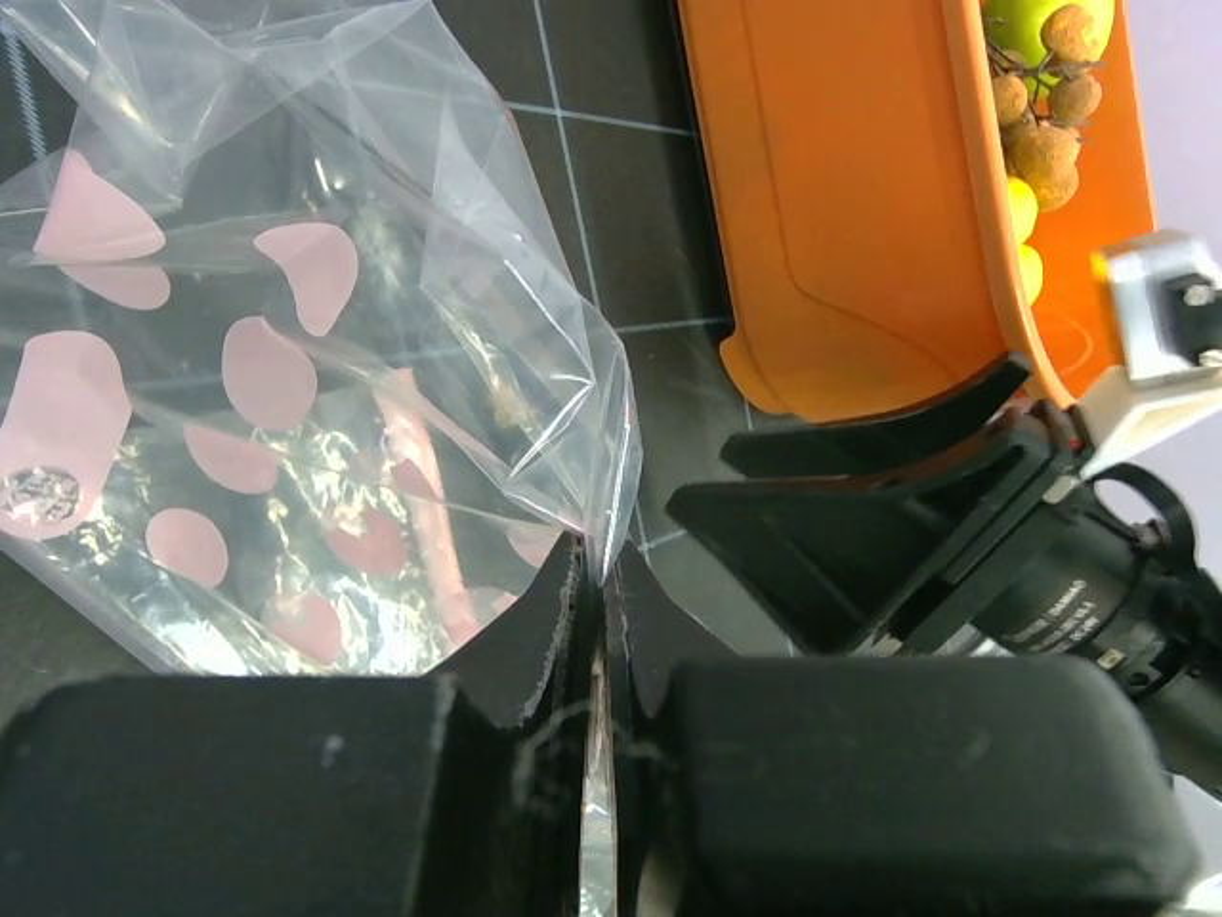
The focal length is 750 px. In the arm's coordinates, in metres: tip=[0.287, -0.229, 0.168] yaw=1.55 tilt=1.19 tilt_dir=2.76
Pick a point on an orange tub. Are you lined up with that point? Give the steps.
Orange tub: pixel (846, 113)
Where the gripper would land if it went straight down: (311, 572)
Error right in the image ≈ 0.182 m
Error up in the image ≈ 0.204 m
Image right, in the arm's axes = (cos(yaw), sin(yaw)) = (cos(1.55), sin(1.55)) = (0.021, 1.000)
Image up, in the arm's axes = (-sin(yaw), cos(yaw)) = (-1.000, 0.021)
Move = error right × image right + error up × image up = 0.182 × (0.021, 1.000) + 0.204 × (-1.000, 0.021) = (-0.200, 0.186) m
Target = tip + move = (0.287, -0.229) + (-0.200, 0.186) = (0.087, -0.043) m
Distance to move = √((-0.200)² + 0.186²) = 0.273 m
Lined up (within 0.02 m)? 0.273 ≥ 0.02, so no
